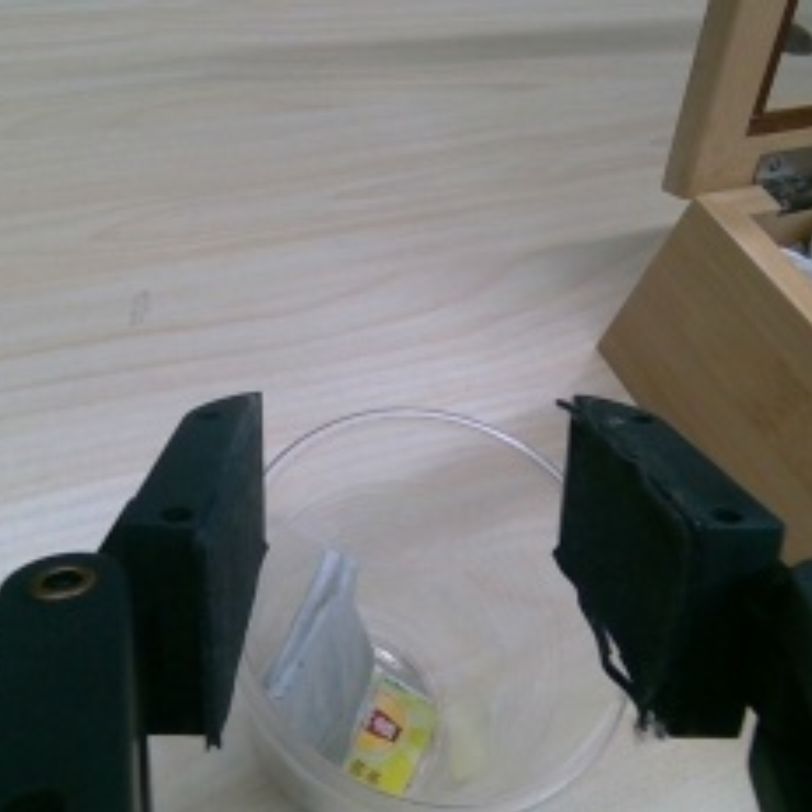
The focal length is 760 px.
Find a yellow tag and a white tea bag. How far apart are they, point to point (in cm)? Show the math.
Yellow tag: at (397, 726), depth ≈ 19.9 cm
White tea bag: at (320, 673), depth ≈ 17.5 cm
Difference in the image plane ≈ 2.9 cm
Depth difference = 19.9 − 17.5 = 2.4 cm
Straight-line distance = √(difference in the image plane² + depth difference²) = √(2.9² + 2.4²) = 3.8 cm
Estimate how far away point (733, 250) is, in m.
0.228
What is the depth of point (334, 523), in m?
0.235
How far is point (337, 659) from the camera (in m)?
0.179
